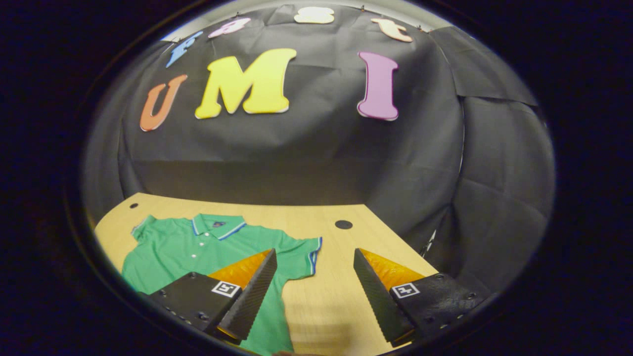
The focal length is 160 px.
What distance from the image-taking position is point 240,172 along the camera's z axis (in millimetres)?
479

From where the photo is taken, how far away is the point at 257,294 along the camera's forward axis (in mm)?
76

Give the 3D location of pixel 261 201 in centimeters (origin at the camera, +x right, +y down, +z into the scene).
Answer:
(-20.8, 7.9, 55.0)

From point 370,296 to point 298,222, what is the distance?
0.40 meters

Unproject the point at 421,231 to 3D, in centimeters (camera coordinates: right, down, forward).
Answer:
(47.1, 25.1, 57.4)

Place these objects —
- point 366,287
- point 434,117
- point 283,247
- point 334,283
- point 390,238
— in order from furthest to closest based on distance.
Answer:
point 434,117 > point 390,238 > point 283,247 > point 334,283 > point 366,287

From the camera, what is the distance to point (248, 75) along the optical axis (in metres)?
0.38

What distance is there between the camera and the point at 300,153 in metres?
0.48

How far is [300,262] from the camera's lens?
293mm

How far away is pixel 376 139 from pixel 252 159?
40.8 cm

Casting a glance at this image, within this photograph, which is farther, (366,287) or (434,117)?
(434,117)

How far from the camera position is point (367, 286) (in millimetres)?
90

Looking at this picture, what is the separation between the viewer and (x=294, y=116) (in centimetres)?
43.3

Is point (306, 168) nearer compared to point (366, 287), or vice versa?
point (366, 287)

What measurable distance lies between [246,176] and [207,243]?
0.28 m

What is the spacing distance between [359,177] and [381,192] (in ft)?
0.38

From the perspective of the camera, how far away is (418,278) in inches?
2.79

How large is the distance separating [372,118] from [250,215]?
535 mm

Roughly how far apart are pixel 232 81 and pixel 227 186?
0.43 m

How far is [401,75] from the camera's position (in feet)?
1.26

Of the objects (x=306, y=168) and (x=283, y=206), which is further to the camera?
(x=283, y=206)

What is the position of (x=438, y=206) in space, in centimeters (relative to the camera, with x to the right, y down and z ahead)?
(51.4, 11.8, 51.9)

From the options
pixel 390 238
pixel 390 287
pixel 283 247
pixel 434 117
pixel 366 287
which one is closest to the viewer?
pixel 390 287
